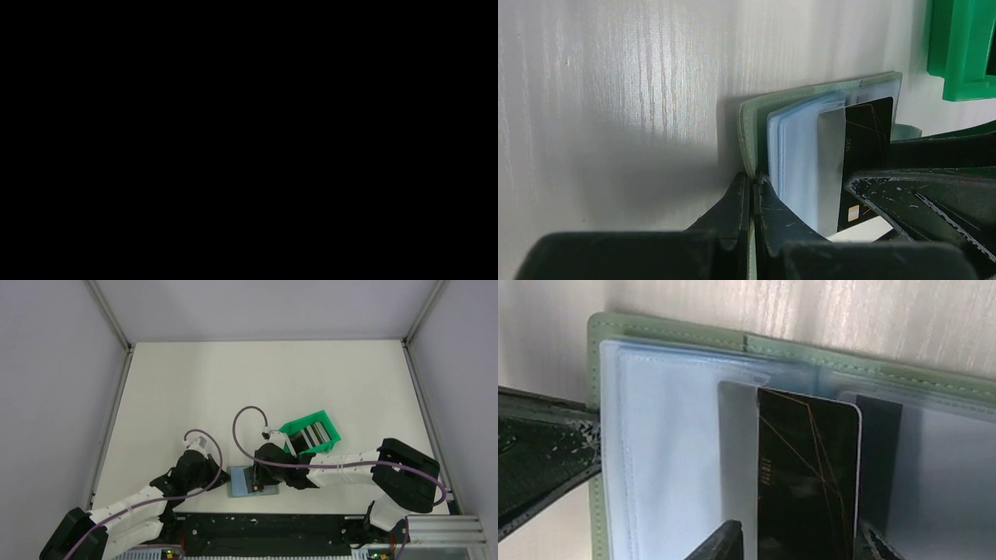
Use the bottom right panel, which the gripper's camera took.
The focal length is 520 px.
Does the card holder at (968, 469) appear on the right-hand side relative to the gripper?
yes
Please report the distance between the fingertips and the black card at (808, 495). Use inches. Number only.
0.6
